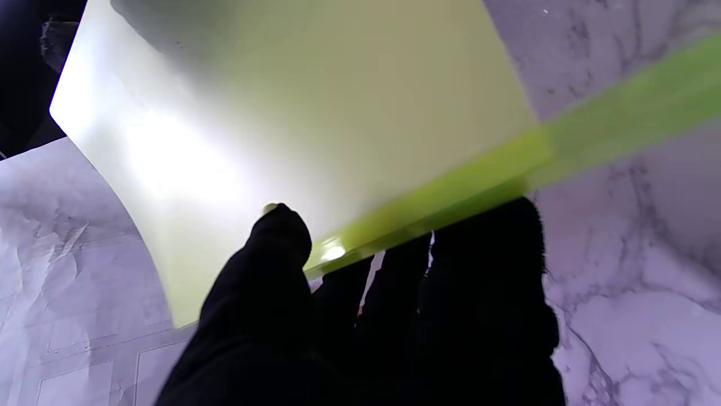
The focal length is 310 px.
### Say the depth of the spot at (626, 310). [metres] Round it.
0.19m

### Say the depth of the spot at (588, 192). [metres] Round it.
0.19m

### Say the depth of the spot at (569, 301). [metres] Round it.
0.23m

